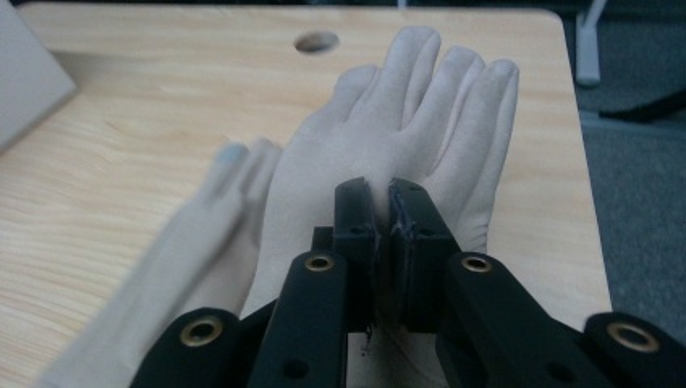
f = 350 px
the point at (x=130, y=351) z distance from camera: 19.3 cm.
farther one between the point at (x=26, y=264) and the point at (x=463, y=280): The point at (x=26, y=264).
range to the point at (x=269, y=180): 24.3 cm.
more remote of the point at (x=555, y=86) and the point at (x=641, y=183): The point at (x=641, y=183).
